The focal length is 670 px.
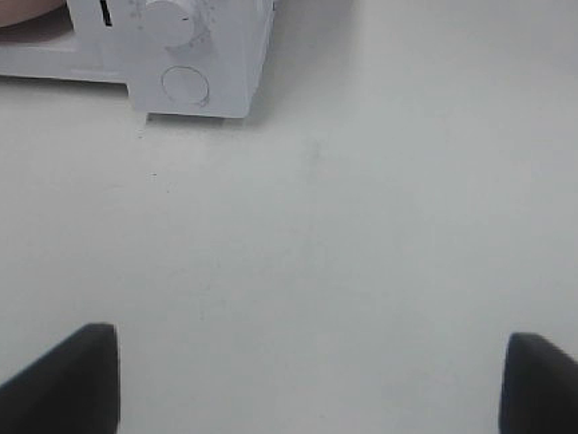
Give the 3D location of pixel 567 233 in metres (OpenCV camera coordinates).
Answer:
(0.189, 0.011, 0.448)

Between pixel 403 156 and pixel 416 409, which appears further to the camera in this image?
pixel 403 156

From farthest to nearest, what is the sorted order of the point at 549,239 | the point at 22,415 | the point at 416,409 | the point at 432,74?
1. the point at 432,74
2. the point at 549,239
3. the point at 416,409
4. the point at 22,415

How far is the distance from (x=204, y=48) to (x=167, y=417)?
24.7 centimetres

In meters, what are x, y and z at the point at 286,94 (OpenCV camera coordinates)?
(-0.002, -0.103, 0.559)

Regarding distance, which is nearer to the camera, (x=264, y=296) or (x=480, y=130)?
(x=264, y=296)

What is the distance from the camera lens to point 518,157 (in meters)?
0.499

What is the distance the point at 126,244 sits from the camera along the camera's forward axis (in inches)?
18.03

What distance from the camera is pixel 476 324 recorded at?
0.404 m

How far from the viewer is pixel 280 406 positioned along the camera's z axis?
37.6 cm

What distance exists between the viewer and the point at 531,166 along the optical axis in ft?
1.610

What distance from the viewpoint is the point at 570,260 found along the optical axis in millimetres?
434

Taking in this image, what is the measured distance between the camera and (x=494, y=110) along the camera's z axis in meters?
0.536

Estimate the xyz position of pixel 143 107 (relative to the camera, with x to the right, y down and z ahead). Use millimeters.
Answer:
(-111, -84, 517)

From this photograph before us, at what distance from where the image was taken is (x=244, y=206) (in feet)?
1.565

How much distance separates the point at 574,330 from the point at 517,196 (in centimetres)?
11.1

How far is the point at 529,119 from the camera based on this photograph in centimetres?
52.5

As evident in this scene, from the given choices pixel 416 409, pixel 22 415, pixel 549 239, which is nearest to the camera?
pixel 22 415

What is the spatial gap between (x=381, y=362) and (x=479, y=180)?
169 mm

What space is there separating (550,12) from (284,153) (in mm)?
310

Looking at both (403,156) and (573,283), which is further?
(403,156)

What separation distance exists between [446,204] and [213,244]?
0.543ft

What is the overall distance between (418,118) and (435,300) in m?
0.175
